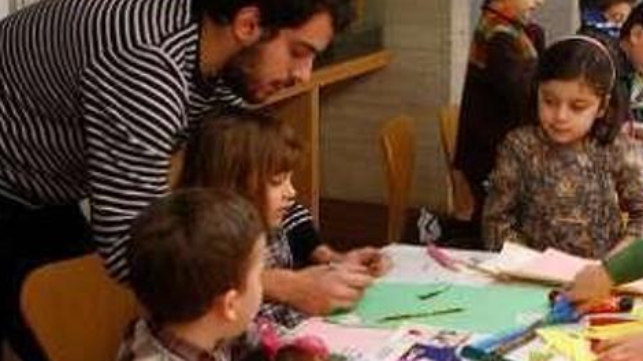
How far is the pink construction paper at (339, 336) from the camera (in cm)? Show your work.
Edge pixels: (293, 330), (391, 347)
Real size ~ 17.2 cm
Size in pixels = sqrt((391 - 293)**2 + (347 - 330)**2) = 99 px
Focal length ~ 1370 px
Distance from the camera = focal length * real size / size in pixels = 1370 * 17.2 / 99 = 238.0 cm
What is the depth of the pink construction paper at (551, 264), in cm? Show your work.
Edge pixels: (517, 270), (594, 262)
Real size ~ 15.6 cm
Size in pixels = sqrt((594 - 517)**2 + (270 - 262)**2) = 77 px
Distance from the camera = focal length * real size / size in pixels = 1370 * 15.6 / 77 = 277.6 cm
